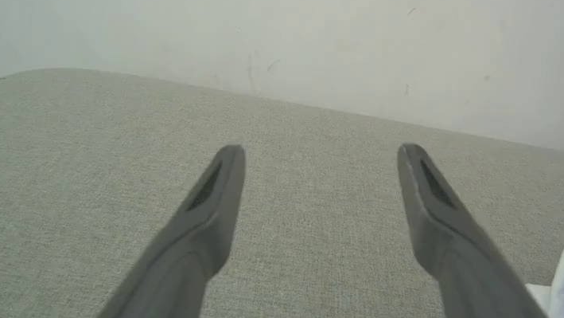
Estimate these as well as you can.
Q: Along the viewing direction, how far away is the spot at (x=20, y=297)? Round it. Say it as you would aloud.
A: Twenty-four centimetres.
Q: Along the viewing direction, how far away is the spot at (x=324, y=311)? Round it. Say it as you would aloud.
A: Twenty-five centimetres.
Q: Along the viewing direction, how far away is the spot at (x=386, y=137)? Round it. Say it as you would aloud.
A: Forty-four centimetres.
